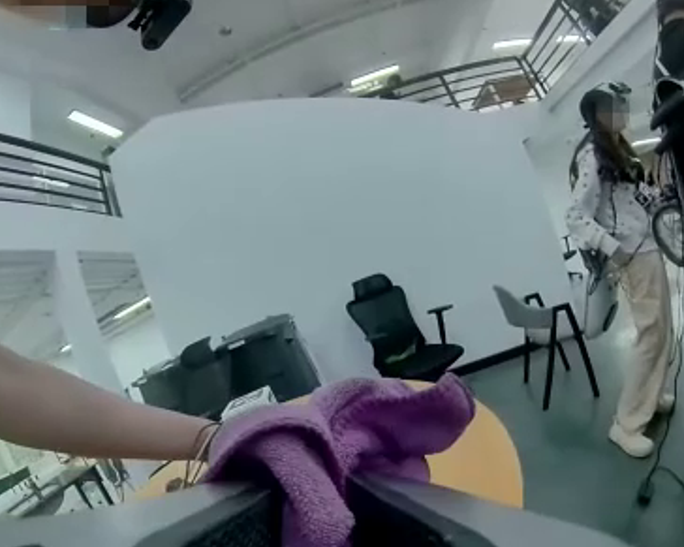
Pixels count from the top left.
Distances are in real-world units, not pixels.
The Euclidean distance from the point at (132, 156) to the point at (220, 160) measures 1.2 metres.
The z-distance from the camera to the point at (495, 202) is 2.3 metres.
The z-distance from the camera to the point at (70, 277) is 1.8 metres.
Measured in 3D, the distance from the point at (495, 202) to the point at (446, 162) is 0.5 metres.
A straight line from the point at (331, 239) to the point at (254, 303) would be 0.9 metres long.
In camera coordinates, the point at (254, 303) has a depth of 2.4 metres.
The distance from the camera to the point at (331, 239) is 2.4 metres.
